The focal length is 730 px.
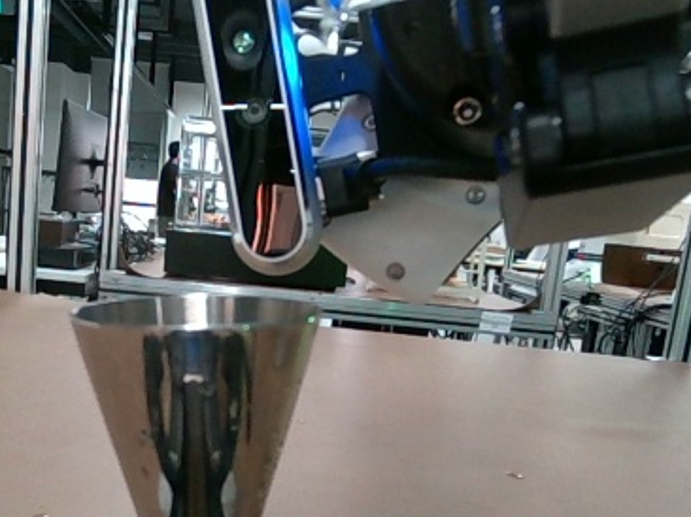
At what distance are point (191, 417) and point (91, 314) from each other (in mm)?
31

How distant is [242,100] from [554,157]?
97mm

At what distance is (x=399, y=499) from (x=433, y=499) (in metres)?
0.03

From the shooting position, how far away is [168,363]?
0.12 m

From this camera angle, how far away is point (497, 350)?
1.24 meters

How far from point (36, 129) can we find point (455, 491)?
3.209ft

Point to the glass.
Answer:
(195, 417)

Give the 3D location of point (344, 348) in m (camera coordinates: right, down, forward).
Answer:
(-0.003, 0.135, 1.097)

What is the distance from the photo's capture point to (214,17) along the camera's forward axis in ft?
0.71

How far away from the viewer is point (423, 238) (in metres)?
0.24

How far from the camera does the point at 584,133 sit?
0.534 ft

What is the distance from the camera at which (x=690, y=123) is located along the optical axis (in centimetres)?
16.1

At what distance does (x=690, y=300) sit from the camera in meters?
1.34

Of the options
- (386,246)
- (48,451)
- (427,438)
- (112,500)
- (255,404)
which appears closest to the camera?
(255,404)

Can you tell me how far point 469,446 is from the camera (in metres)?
0.67

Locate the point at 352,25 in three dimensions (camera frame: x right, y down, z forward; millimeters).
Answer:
(1, -66, 220)

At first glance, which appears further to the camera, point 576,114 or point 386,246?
point 386,246
